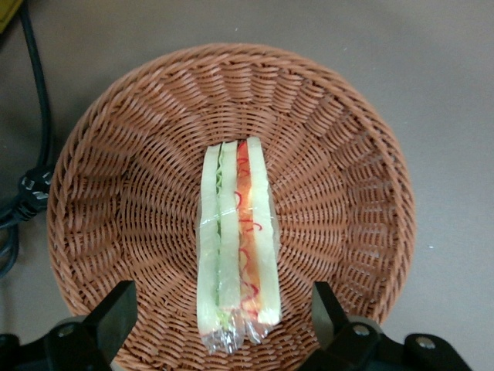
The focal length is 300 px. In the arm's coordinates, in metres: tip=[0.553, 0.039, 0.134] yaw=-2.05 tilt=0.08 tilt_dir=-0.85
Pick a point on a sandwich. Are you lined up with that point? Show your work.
Sandwich: at (235, 247)
Where the gripper would land: (227, 275)
Error right in the picture ≈ 0.005 m
Error up in the picture ≈ 0.013 m
Picture right, in the arm's axes = (cos(yaw), sin(yaw)) = (cos(-2.05), sin(-2.05)) = (-0.461, -0.887)
Picture up, in the arm's axes = (-sin(yaw), cos(yaw)) = (0.887, -0.461)
Move = error right × picture right + error up × picture up = 0.005 × (-0.461, -0.887) + 0.013 × (0.887, -0.461) = (0.009, -0.010) m
Target = tip + move = (0.553, 0.039) + (0.009, -0.010) = (0.562, 0.029) m
Distance to move = √(0.009² + (-0.010)²) = 0.013 m
Lined up (within 0.02 m)? 0.013 < 0.02, so yes
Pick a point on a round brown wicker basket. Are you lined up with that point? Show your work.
Round brown wicker basket: at (347, 154)
Where the gripper would land: (227, 275)
Error right in the picture ≈ 0.102 m
Error up in the picture ≈ 0.072 m
Picture right, in the arm's axes = (cos(yaw), sin(yaw)) = (cos(-2.05), sin(-2.05)) = (-0.461, -0.887)
Picture up, in the arm's axes = (-sin(yaw), cos(yaw)) = (0.887, -0.461)
Move = error right × picture right + error up × picture up = 0.102 × (-0.461, -0.887) + 0.072 × (0.887, -0.461) = (0.017, -0.124) m
Target = tip + move = (0.553, 0.039) + (0.017, -0.124) = (0.570, -0.085) m
Distance to move = √(0.017² + (-0.124)²) = 0.125 m
Lined up (within 0.02 m)? 0.125 ≥ 0.02, so no
